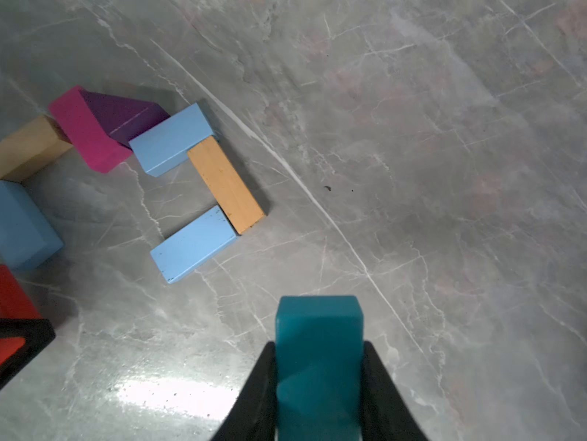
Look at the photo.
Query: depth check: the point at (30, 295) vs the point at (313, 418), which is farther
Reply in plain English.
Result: Farther: the point at (30, 295)
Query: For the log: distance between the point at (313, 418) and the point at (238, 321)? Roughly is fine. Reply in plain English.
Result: That's roughly 0.14m.
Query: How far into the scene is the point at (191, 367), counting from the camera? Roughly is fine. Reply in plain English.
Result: Its depth is about 0.20m.
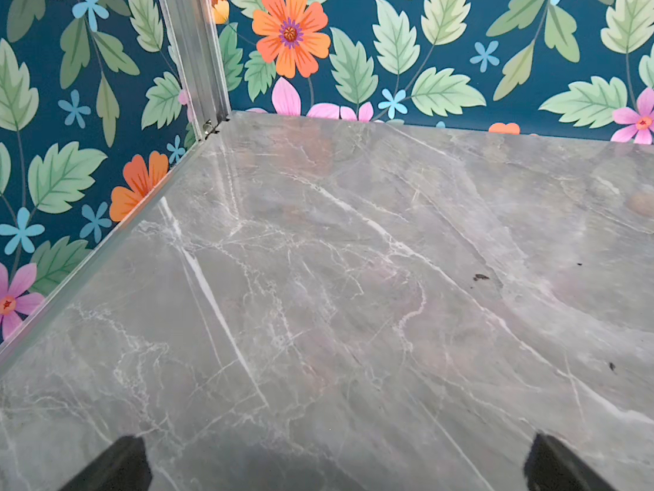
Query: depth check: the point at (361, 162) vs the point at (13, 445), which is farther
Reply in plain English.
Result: Farther: the point at (361, 162)
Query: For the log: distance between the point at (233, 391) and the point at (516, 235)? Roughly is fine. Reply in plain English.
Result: That's roughly 0.22m.
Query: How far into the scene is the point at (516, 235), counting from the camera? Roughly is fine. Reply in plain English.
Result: Its depth is about 0.29m.
